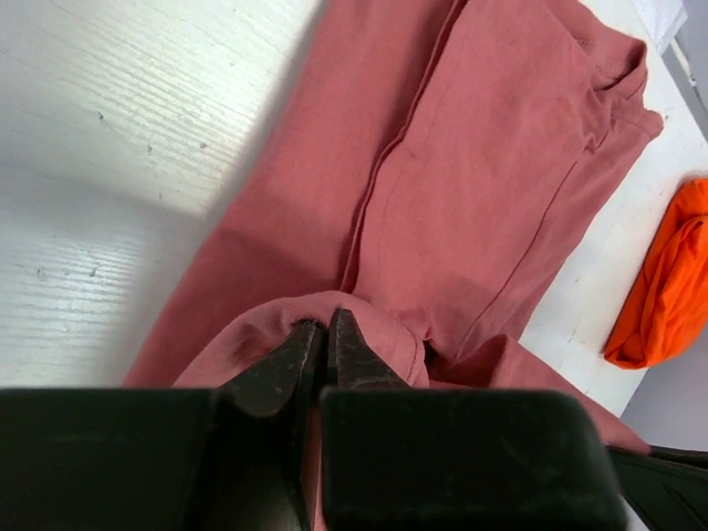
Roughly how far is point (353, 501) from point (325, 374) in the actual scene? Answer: Best guess: 0.060 m.
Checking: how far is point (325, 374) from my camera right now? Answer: Depth: 0.089 m.
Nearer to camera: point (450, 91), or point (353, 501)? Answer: Point (353, 501) is closer to the camera.
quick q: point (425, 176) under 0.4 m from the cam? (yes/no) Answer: yes
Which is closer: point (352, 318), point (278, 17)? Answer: Pretty sure it's point (352, 318).
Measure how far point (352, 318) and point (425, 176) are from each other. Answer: They're about 0.131 m apart.
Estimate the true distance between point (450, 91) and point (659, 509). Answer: Somewhere around 0.263 m.
